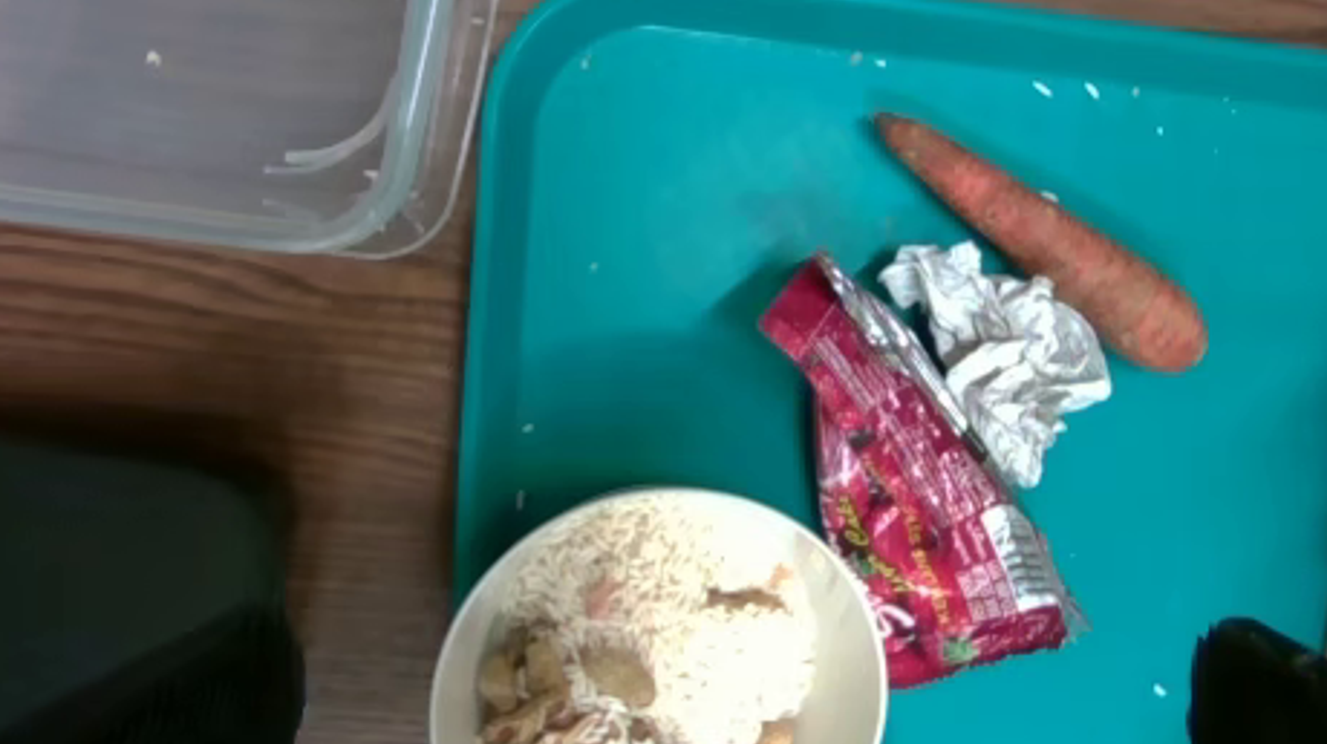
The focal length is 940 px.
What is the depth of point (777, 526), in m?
0.254
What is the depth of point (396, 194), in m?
0.169
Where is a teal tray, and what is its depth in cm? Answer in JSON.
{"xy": [685, 162], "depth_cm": 27.8}
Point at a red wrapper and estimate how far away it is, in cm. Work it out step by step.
Position in the image: (930, 532)
Edges: (813, 260), (989, 658)
Span in the image = sqrt((989 - 813)**2 + (658 - 260)**2) = 435 px
Real span ~ 12.6 cm
Depth = focal length * real span / span in the image = 940 * 12.6 / 435 = 27.2 cm
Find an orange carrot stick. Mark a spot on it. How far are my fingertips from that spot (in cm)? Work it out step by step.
Where the fingertips would meet: pixel (741, 657), depth ~ 9.5 cm
Orange carrot stick: pixel (1129, 301), depth ~ 27.9 cm
Ahead = object depth - fingertip depth = 27.9 - 9.5 = 18.4 cm
Right of the fingertips ~ 11.4 cm
Down from the fingertips ~ -4.1 cm
Distance = sqrt(ahead**2 + right**2 + down**2) = sqrt(18.4**2 + 11.4**2 + (-4.1)**2) = 22.0 cm
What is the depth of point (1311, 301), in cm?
32.3
